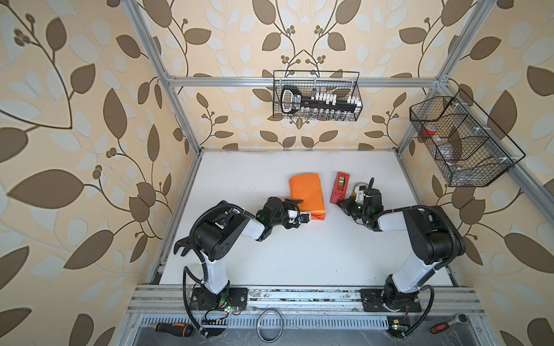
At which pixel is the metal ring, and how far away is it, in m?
(265, 311), 0.690 m
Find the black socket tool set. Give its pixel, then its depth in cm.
(292, 101), 85.4 cm
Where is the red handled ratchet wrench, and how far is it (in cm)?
(462, 318), 70.8 cm
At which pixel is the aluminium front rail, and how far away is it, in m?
(143, 300), 0.768 m
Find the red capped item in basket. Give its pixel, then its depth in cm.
(428, 131), 81.6 cm
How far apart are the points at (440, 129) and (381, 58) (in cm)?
38.6
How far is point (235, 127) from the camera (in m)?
1.143
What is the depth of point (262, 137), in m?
1.202
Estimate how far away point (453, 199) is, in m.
0.884
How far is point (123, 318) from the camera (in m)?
0.726
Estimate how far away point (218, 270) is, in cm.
58.7
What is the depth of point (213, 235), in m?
0.506
